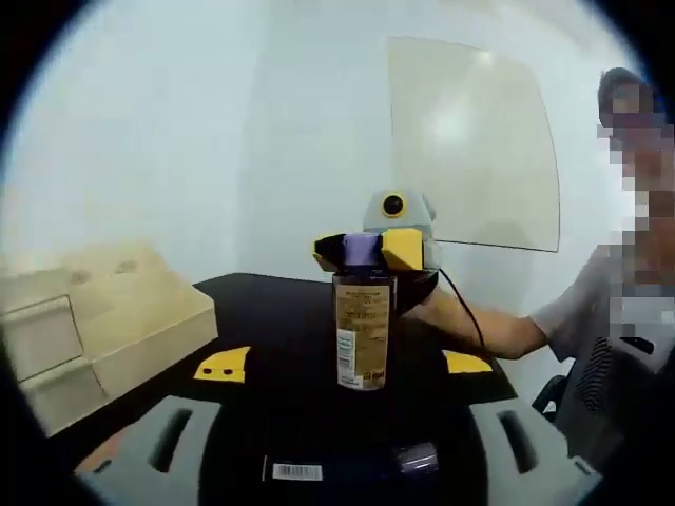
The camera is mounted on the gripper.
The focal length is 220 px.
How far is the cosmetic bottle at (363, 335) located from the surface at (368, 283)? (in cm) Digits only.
3.1
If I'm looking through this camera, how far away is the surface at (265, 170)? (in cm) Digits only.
67.0
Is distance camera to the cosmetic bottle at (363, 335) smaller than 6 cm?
no
